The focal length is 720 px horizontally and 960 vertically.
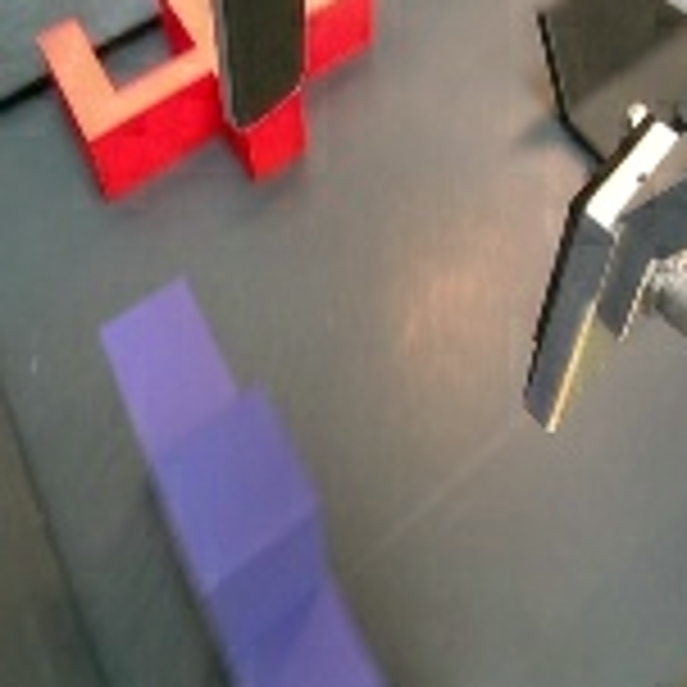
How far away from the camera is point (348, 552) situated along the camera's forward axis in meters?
0.265

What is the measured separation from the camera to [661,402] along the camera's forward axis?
11.28 inches

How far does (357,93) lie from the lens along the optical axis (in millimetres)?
373

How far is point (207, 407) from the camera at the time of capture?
0.707 feet

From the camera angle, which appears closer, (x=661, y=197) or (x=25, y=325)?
(x=661, y=197)

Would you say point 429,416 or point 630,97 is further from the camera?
point 630,97

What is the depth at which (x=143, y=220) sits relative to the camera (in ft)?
1.115

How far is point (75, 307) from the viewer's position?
0.319m

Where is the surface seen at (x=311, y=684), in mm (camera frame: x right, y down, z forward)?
(-8, 65, 179)

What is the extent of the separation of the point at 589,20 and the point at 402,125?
98 mm

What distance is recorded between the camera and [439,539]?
266mm

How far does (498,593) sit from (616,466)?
6.3cm

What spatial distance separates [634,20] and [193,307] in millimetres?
260

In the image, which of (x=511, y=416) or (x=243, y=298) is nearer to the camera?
(x=511, y=416)

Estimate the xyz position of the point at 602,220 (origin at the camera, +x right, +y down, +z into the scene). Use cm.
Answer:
(4.0, -1.4, 10.8)

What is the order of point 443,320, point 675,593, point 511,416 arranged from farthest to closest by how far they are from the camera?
point 443,320 > point 511,416 > point 675,593

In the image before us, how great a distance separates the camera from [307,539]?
0.171m

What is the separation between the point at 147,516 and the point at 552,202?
8.26 inches

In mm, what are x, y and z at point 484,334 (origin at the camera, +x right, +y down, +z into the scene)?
(60, -3, 304)

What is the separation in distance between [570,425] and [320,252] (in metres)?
0.124

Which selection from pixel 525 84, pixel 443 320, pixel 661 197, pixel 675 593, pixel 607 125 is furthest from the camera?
pixel 525 84

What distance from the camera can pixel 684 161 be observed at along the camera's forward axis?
0.100 m

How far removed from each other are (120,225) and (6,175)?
0.223 ft
